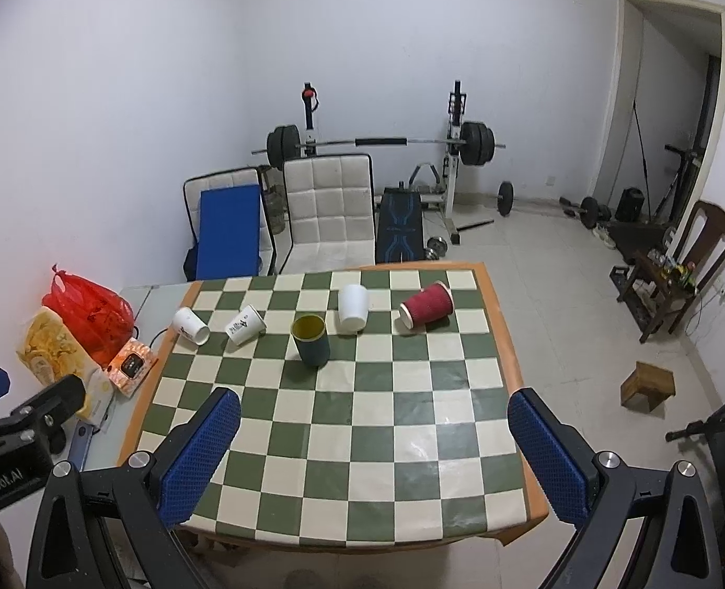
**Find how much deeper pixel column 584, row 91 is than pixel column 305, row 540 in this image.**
137.3 centimetres

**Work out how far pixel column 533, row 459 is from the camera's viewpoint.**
8.3 centimetres

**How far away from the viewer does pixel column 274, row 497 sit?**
48.0 centimetres

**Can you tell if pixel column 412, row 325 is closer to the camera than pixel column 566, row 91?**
yes

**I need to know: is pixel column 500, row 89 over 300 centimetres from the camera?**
no

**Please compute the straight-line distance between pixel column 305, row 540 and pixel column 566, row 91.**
304.7 centimetres

